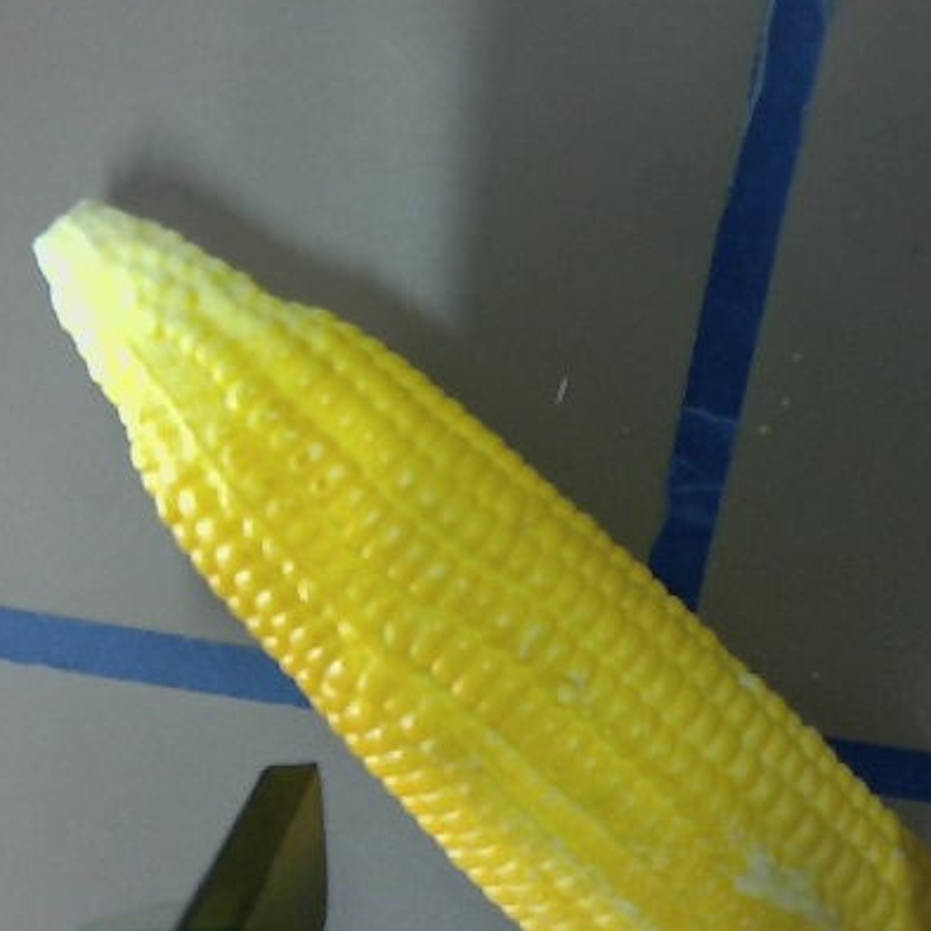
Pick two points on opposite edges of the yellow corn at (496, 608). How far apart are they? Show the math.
True span ≈ 4.7 cm
Opposite edges: (360, 752), (585, 516)
Apparent span = √((585 − 360)² + (752 − 516)²) = 326 px
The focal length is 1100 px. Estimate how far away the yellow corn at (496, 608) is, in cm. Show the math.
Distance = focal length × true span ÷ apparent span = 1100 × 4.7 ÷ 326 = 15.9 cm
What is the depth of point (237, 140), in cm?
17.5
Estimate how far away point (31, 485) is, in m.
0.186
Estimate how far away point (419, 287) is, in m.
0.180
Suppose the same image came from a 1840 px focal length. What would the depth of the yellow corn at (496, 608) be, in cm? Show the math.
Distance = focal length × true span ÷ apparent span = 1840 × 4.7 ÷ 326 = 26.5 cm
